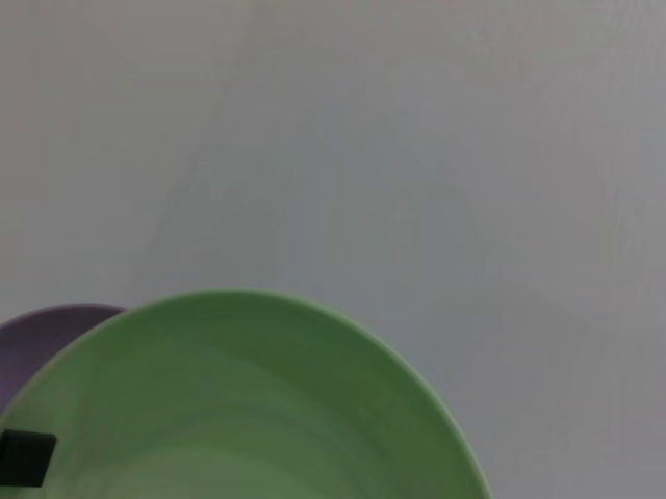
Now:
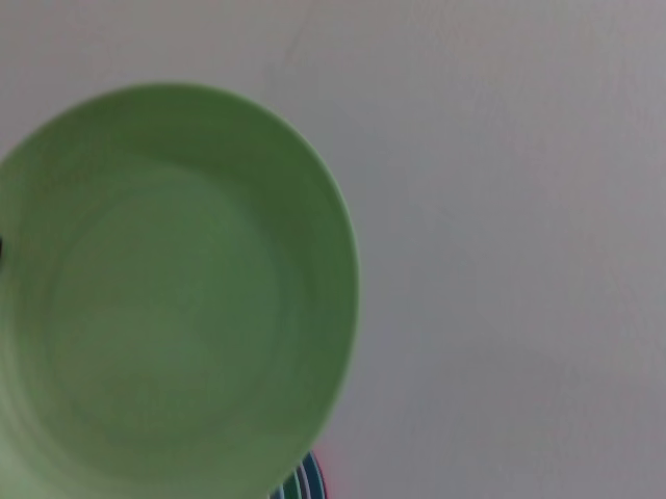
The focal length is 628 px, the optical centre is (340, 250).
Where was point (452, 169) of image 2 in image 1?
[455, 102]
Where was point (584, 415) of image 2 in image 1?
[590, 359]
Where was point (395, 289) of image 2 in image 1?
[395, 231]
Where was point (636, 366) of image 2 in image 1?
[646, 309]
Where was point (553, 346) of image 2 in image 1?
[559, 289]
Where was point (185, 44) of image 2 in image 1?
out of view
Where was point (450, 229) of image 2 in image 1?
[452, 166]
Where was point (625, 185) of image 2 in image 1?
[640, 118]
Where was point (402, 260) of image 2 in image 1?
[401, 200]
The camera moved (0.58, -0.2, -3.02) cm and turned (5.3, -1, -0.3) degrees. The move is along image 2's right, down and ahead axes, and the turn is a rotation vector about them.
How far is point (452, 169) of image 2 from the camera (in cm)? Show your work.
Match in image 1: (455, 102)
Lens distortion: small
Corrected for the turn = (455, 102) rotated by (-5.3, 1, 0.3) degrees = (465, 162)
Disparity in x = 465 − 452 = 13 px
Pixels from centre = 465 − 340 = 125 px
Depth = (focal length × move right − pixels from centre × move ahead) / disparity = (628 × 0.58 − 125 × (-3.02)) / 13 = (364.24 − (-377.5)) / 13 = 741.74 / 13 = 57.1 cm
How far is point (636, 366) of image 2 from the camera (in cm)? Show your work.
Match in image 1: (646, 309)
Lens distortion: small
Corrected for the turn = (646, 309) rotated by (-5.3, 1, 0.3) degrees = (663, 371)
Disparity in x = 663 − 636 = 27 px
Pixels from centre = 663 − 340 = 323 px
Depth = (focal length × move right − pixels from centre × move ahead) / disparity = (628 × 0.58 − 323 × (-3.02)) / 27 = (364.24 − (-975.46)) / 27 = 1339.7 / 27 = 49.6 cm
